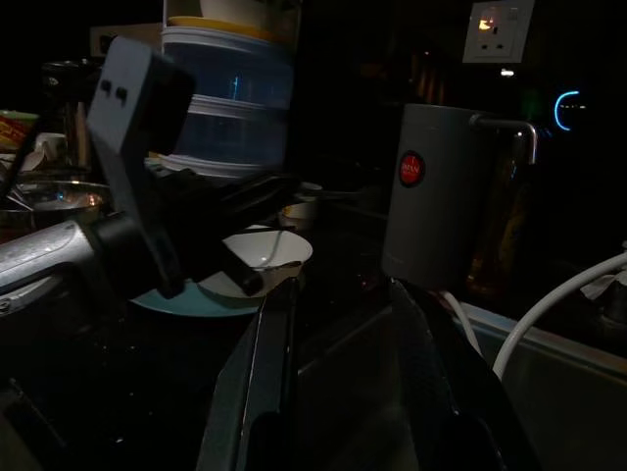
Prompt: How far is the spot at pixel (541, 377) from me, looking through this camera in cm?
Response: 44.5 cm

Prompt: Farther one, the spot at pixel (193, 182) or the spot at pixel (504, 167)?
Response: The spot at pixel (504, 167)

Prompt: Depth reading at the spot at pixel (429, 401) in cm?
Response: 7.4 cm

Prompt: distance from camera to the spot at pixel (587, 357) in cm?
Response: 43.4 cm

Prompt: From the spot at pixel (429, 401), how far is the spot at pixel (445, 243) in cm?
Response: 45.2 cm

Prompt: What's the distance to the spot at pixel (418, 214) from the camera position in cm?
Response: 49.7 cm

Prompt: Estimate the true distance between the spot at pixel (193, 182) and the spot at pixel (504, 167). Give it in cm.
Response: 38.7 cm

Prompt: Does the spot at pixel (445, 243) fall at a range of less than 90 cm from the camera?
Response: Yes

